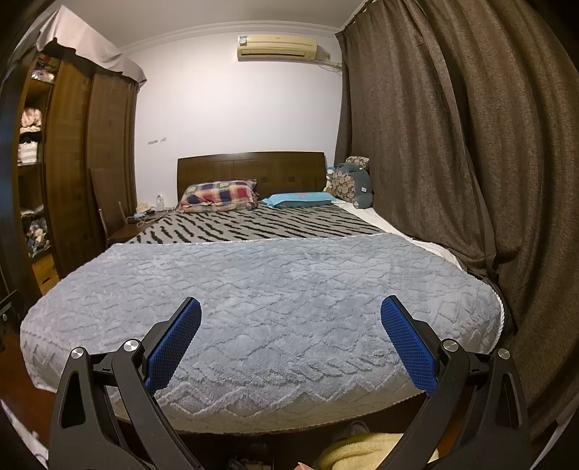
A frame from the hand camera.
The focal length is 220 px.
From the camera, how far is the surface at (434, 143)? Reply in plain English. The distance from the camera to the surface at (434, 143) is 0.906 m.
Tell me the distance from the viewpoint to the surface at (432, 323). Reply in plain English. From where the picture was taken, the surface at (432, 323) is about 0.394 m away.
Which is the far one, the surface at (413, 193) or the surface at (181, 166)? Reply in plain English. In terms of distance to the camera, between the surface at (413, 193) and the surface at (181, 166) the larger belongs to the surface at (181, 166).
